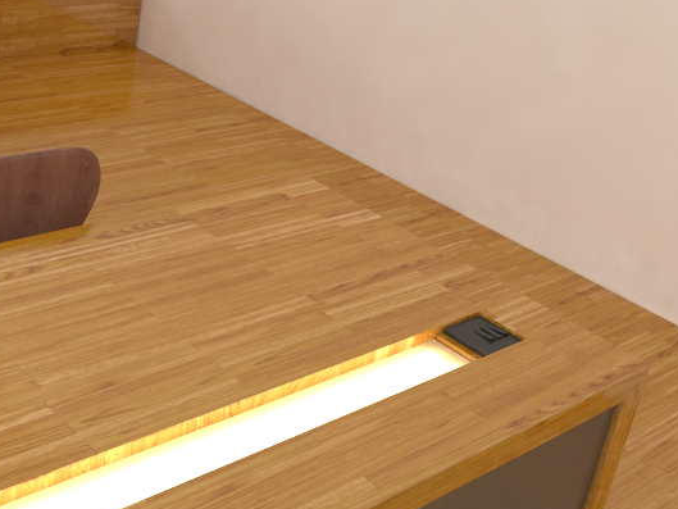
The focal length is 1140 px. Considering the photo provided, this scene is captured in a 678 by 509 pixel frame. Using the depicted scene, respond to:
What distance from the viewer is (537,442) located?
162 centimetres

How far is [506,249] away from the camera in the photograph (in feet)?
11.8

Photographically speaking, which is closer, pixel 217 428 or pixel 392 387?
pixel 217 428

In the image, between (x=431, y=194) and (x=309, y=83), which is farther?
(x=309, y=83)

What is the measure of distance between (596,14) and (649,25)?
0.17 m

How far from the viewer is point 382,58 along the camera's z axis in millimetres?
3904

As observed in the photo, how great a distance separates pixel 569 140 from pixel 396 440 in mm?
2152

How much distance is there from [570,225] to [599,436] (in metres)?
1.79

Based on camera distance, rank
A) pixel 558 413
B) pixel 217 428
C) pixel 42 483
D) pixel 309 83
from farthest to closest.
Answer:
pixel 309 83 → pixel 558 413 → pixel 217 428 → pixel 42 483

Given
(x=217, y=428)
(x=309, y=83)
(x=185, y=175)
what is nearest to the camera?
(x=217, y=428)

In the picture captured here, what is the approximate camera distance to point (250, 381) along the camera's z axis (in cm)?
154

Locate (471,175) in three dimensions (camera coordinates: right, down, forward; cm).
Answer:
(43, -26, 375)

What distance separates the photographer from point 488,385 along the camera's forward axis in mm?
1654

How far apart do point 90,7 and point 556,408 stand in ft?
11.4

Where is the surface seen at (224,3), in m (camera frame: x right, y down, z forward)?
(-0.45, -0.99, 4.40)

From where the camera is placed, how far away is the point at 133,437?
138 centimetres

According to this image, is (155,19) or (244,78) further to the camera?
(155,19)

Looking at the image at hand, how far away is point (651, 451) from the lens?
273cm

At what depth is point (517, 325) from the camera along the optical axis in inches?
72.2

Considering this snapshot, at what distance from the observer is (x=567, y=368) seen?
5.71 ft

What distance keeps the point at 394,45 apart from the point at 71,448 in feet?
8.97

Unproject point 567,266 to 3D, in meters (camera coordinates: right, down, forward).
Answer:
(0.69, 0.03, 3.57)

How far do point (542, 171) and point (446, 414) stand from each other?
210cm
